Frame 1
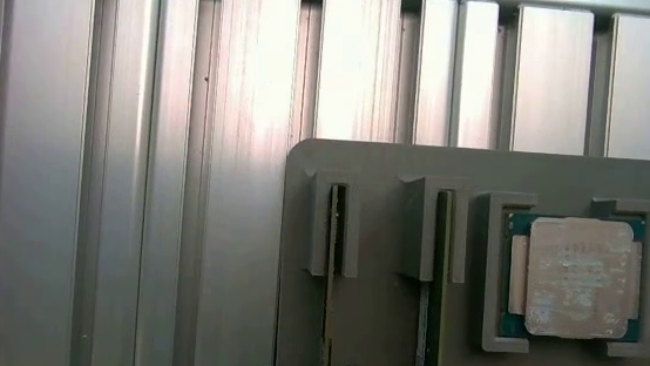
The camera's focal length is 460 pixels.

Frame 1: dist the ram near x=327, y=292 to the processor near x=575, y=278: 0.091m
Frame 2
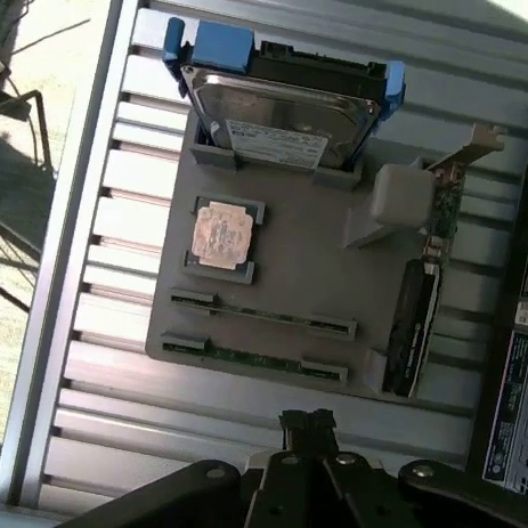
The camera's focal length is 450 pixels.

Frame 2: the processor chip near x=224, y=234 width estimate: 0.043m
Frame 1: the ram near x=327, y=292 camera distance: 0.154m
